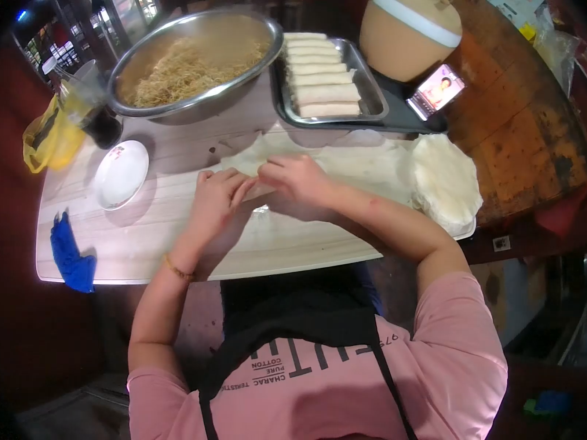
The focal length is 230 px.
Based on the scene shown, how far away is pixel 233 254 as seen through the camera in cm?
36.7

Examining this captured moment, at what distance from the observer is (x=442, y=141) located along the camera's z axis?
41.9 centimetres

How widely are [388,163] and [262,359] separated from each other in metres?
0.424

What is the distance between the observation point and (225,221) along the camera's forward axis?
33.3 cm

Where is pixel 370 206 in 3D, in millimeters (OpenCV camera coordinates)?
(120, -20, 338)

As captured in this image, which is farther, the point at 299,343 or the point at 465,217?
the point at 465,217

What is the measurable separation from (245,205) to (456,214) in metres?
0.411

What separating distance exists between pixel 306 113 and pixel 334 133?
9.0 cm

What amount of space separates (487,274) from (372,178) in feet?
5.343

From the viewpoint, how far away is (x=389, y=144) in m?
0.448

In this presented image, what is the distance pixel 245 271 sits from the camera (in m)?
0.369

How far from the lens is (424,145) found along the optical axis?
40.3 centimetres

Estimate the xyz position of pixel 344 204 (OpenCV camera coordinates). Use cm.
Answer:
(8.0, -2.4, 34.7)

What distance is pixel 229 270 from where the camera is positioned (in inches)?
14.34

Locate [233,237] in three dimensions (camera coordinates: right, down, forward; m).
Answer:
(-0.100, 0.029, 0.366)

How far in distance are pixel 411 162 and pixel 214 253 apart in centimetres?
40.9

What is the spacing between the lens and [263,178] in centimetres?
34.3

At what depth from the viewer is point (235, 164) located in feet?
1.319

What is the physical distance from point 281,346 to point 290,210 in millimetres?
231
